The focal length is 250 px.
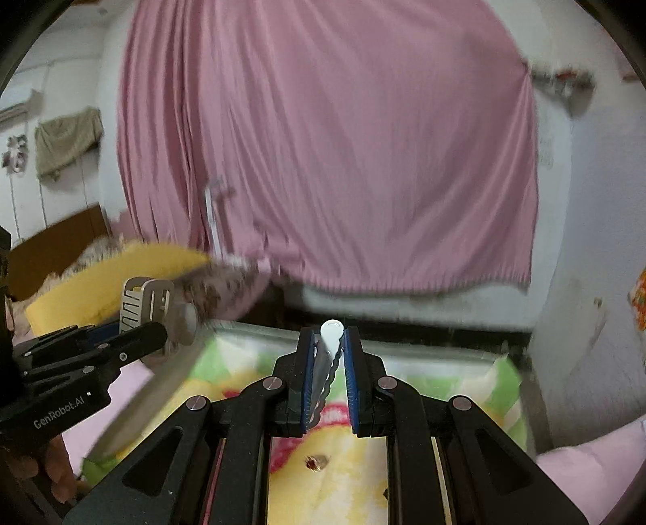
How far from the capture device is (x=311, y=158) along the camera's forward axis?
3.151 feet

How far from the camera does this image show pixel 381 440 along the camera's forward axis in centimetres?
17.6

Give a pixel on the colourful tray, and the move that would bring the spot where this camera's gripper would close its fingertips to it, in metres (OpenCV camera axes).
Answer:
(436, 388), offset (0.115, 0.083, 0.091)

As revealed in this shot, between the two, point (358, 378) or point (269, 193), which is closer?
point (358, 378)

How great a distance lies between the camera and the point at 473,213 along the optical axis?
837 mm

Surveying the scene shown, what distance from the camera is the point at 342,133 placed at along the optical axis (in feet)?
2.851

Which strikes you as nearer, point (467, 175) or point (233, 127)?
point (467, 175)

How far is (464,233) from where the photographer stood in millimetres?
880

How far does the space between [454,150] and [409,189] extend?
243 mm

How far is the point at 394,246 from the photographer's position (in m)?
1.021

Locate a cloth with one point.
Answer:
(67, 139)

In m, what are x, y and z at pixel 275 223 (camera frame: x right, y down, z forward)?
(-0.236, -0.236, 1.151)

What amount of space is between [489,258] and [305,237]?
0.823 metres

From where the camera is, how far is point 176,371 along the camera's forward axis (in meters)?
0.224

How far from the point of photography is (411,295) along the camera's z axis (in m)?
1.114

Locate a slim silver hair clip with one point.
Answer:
(326,360)

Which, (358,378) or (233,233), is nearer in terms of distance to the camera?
(358,378)

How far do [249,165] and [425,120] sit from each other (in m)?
0.782

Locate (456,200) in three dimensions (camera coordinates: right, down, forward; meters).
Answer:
(0.511, -0.284, 0.842)

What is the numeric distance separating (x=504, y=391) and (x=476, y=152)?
0.881 m
